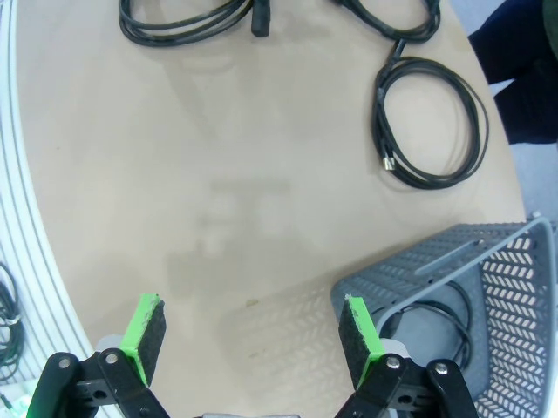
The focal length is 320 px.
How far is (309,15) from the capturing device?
31.3 centimetres

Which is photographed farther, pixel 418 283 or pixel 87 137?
pixel 87 137

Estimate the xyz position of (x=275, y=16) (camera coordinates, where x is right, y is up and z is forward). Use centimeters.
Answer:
(-0.4, 22.6, 30.7)

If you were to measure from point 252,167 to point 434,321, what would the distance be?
285mm

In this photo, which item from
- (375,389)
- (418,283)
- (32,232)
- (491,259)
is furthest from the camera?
(32,232)

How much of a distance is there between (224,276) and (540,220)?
0.32 m

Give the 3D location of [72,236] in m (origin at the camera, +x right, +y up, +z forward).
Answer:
(-0.214, -0.020, 0.281)

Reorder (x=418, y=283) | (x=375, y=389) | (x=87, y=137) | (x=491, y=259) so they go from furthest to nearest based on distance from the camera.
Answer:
(x=491, y=259), (x=87, y=137), (x=418, y=283), (x=375, y=389)

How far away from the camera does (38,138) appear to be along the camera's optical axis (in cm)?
27.0

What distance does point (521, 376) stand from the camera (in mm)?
295

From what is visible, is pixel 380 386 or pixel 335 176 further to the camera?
pixel 335 176

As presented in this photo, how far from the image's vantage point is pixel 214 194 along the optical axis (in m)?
0.30

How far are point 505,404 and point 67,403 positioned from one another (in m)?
0.51

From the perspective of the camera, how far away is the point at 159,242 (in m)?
0.30

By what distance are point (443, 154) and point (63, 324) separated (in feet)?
1.98

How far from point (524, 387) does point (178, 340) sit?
45.2 centimetres

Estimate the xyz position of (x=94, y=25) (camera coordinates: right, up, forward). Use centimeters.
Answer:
(-21.4, 22.2, 27.4)

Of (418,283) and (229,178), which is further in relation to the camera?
(229,178)

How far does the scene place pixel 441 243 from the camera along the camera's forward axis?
305mm

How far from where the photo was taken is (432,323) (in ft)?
1.13

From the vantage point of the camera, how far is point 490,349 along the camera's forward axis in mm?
357

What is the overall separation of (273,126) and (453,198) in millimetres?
233

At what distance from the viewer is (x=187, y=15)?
292mm
